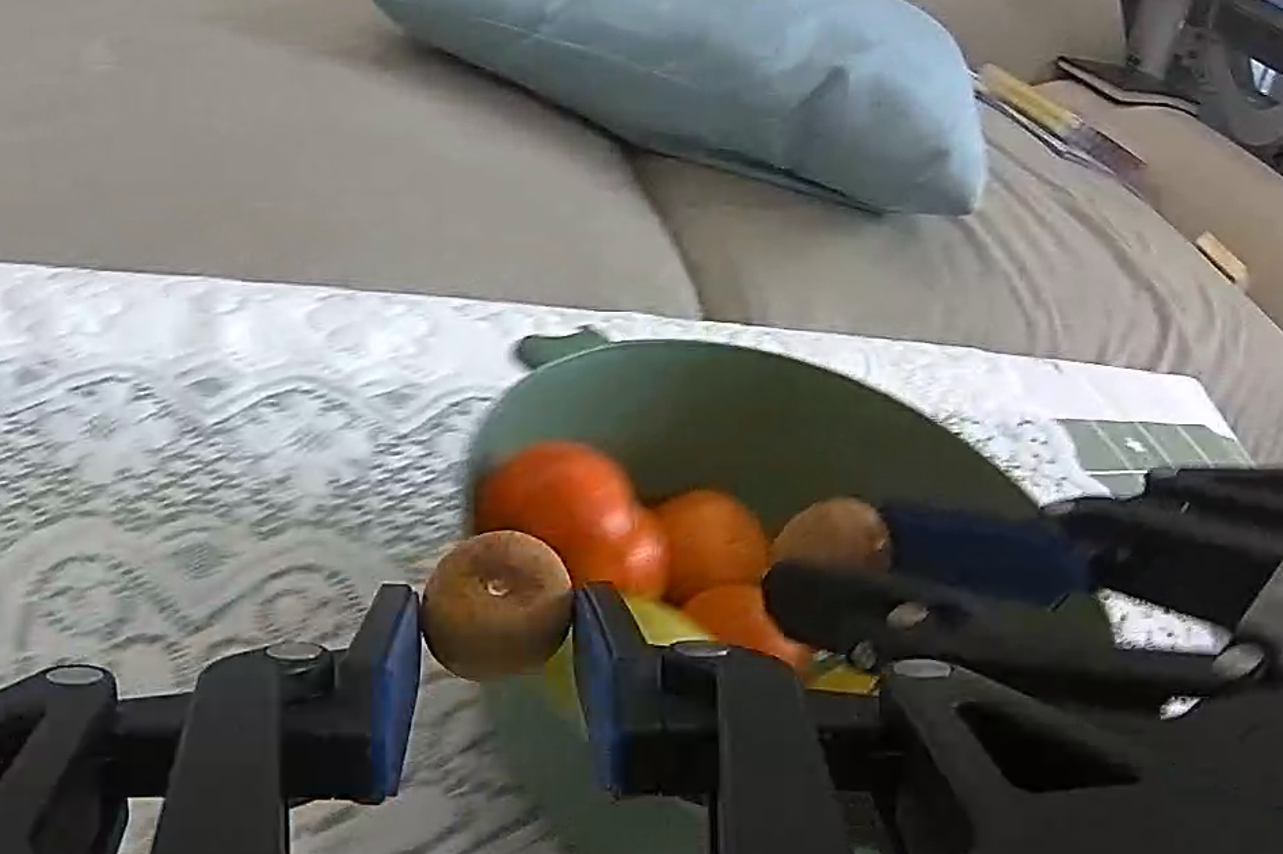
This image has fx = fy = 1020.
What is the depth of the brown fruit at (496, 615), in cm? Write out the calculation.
True size ≈ 2.2 cm
Edge pixels: (496, 532), (496, 678)
Size in pixels = 678 - 532 = 146 px
Depth = focal length · true size / size in pixels = 1020 · 2.2 / 146 = 15.4 cm
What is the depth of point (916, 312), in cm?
62.9
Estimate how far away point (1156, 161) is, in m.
1.05
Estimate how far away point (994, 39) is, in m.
1.29
